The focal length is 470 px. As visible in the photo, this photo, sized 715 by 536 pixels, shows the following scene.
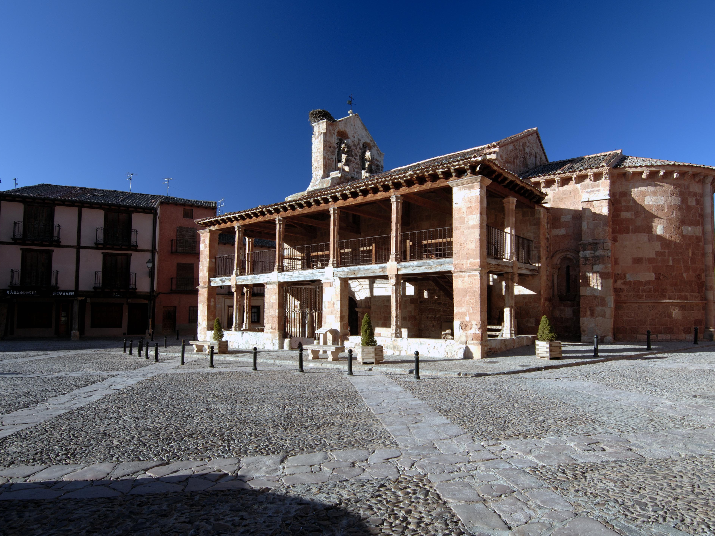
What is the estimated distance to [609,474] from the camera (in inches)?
165

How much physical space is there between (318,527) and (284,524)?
243mm

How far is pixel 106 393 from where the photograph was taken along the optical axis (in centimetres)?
866

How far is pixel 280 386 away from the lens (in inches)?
362

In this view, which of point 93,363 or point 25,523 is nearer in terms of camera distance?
point 25,523

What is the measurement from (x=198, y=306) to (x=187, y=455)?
23.7 m

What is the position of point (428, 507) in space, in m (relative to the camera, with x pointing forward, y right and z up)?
(3.54, 0.54, -1.82)

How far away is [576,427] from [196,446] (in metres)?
4.53

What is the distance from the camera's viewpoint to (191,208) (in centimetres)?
3291

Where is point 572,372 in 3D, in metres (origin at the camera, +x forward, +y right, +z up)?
(10.67, 4.97, -2.41)

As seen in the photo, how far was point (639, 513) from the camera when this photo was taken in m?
3.37

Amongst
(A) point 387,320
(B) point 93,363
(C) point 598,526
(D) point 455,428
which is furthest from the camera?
(A) point 387,320

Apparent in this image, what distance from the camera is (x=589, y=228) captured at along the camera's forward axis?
1727 cm

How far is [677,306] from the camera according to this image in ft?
56.7

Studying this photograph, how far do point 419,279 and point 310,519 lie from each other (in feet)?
56.1

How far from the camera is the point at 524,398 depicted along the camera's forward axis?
7.60 meters

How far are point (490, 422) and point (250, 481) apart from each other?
3329 mm

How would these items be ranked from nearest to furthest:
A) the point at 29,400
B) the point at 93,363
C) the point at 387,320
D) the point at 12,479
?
the point at 12,479, the point at 29,400, the point at 93,363, the point at 387,320

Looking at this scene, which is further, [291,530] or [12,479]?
[12,479]

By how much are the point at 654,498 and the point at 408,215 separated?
17.8 metres

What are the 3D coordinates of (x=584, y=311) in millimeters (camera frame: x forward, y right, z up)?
(17117, 8425, -1598)

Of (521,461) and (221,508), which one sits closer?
(221,508)

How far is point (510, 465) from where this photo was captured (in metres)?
4.44
